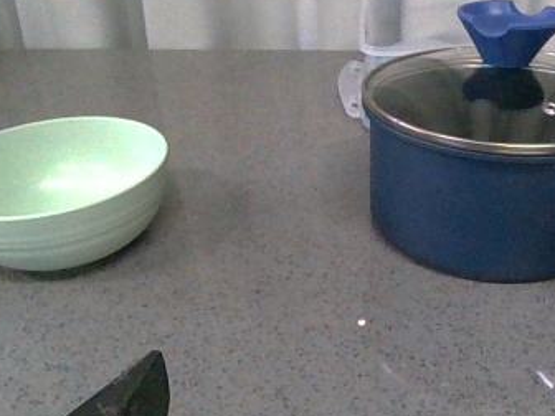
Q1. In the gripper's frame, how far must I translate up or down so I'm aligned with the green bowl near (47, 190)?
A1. down by 13.3 centimeters

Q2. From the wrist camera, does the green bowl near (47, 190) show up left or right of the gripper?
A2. left

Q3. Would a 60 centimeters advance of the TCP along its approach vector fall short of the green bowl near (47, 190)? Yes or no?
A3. no

